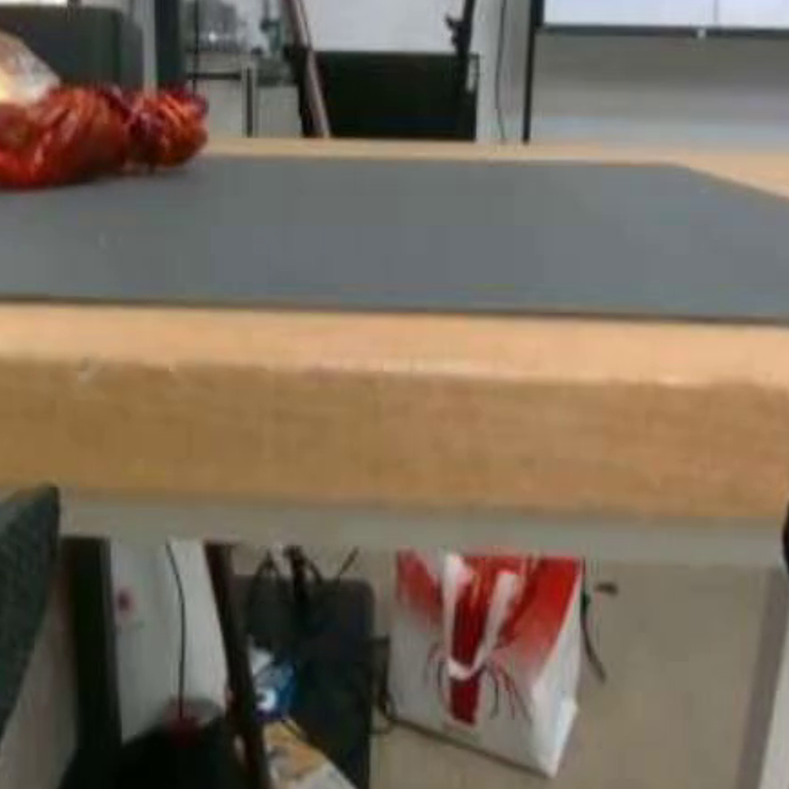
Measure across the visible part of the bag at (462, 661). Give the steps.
True span ≈ 29.9 cm
Opposite edges: (389, 658), (578, 668)
Span in pixels = √((578 - 389)² + (668 - 658)²) = 189 px
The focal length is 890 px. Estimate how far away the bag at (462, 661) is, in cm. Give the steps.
Distance from the camera = focal length × true span / span in pixels = 890 × 29.9 / 189 = 140.8 cm
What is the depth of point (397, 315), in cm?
17.5
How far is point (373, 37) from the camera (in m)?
2.66
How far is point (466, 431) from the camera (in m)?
0.15
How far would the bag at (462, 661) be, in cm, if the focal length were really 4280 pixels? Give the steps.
Distance from the camera = focal length × true span / span in pixels = 4280 × 29.9 / 189 = 677.1 cm
